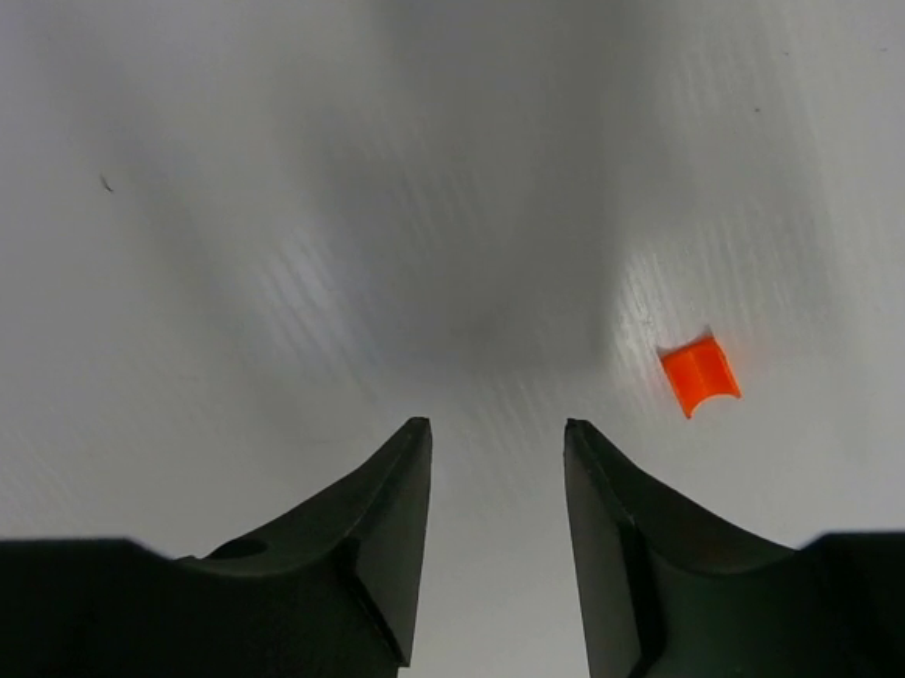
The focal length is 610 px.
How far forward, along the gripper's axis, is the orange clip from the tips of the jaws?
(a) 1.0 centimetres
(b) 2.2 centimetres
b

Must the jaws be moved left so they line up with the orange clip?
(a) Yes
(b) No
b

